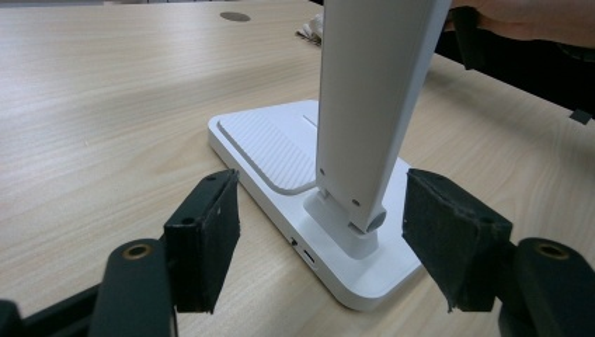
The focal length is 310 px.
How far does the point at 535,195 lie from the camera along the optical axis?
0.26 metres

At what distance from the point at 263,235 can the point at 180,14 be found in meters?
0.42

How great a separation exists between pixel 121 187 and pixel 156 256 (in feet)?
0.48

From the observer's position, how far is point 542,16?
1.010 feet

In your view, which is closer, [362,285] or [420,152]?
[362,285]

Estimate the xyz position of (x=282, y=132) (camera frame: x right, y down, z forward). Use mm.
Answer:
(-11, -28, 234)

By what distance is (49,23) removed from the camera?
1.150ft

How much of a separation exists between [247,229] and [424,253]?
11.5 centimetres

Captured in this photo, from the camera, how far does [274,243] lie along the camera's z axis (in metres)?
0.18

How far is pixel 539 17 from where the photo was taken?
0.31 meters

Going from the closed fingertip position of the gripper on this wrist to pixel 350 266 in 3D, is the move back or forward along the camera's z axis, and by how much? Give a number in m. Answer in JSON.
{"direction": "forward", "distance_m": 0.041}

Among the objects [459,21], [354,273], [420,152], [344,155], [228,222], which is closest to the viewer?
[228,222]

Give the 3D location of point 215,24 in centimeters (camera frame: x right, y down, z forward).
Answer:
(-12.1, -21.3, 44.7)

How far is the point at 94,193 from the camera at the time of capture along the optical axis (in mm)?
182

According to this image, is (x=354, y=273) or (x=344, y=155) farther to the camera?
(x=354, y=273)

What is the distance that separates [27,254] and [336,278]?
15.1 centimetres

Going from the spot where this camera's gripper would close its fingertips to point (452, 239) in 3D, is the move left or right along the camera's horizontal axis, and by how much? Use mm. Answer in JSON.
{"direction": "right", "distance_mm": 30}

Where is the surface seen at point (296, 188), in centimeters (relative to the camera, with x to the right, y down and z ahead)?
(0.0, 1.2, 18.6)

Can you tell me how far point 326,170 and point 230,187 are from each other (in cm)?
6.5

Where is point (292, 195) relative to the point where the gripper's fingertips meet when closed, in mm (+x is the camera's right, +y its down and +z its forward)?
(-12, 9, 72)

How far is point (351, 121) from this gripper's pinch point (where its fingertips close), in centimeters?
2.8

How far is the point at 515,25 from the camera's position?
0.33 m

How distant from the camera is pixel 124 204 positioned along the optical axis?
17.9 cm

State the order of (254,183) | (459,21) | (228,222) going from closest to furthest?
1. (228,222)
2. (254,183)
3. (459,21)

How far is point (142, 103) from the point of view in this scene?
0.26m

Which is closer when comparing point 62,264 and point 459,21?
point 62,264

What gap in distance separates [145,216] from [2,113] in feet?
0.50
